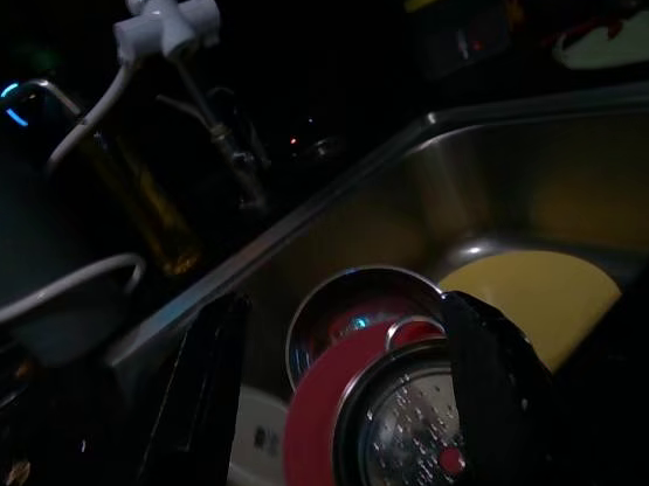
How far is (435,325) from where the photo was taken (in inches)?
14.35

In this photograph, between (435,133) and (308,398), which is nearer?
(308,398)

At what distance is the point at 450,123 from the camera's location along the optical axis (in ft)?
1.994

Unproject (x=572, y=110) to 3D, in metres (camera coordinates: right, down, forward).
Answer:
(0.247, -0.132, 0.480)

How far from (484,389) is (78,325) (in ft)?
1.461

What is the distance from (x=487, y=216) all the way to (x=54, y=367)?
0.525 metres

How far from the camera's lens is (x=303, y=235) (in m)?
0.538

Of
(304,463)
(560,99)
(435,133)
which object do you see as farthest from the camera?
(435,133)

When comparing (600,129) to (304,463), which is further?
(600,129)

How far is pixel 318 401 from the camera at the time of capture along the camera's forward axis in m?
0.367

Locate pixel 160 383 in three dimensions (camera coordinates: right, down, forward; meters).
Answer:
(-0.027, 0.023, 0.076)

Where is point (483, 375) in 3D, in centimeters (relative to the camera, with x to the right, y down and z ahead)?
(2.8, 2.4, 8.4)

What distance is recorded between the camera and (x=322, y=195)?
1.868ft

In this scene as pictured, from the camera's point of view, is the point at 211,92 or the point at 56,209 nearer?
the point at 56,209

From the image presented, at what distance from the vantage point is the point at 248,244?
537 millimetres

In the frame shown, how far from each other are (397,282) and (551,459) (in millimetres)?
402

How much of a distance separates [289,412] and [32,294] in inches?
9.77

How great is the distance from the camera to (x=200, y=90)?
1.721 ft

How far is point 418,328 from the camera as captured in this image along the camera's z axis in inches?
14.61

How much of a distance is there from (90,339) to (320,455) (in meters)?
0.256

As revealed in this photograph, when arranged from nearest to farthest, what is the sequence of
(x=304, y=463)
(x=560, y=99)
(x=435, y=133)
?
1. (x=304, y=463)
2. (x=560, y=99)
3. (x=435, y=133)

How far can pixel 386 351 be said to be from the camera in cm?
36.2

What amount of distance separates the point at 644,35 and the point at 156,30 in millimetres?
440
